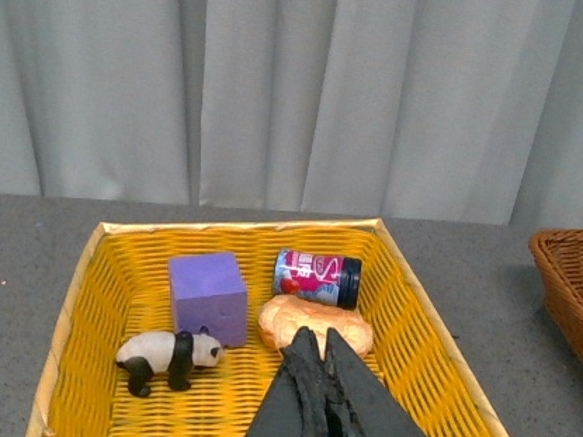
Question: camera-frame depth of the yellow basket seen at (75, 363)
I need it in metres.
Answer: 0.384 metres.

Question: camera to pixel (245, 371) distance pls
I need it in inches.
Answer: 17.8 inches.

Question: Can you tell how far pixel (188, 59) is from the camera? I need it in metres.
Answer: 0.610 metres.

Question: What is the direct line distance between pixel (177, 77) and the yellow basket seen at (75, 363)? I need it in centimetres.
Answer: 34.2 centimetres.

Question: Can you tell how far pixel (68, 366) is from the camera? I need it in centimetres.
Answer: 37.2 centimetres.

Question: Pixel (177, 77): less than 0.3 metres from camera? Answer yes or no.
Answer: No.

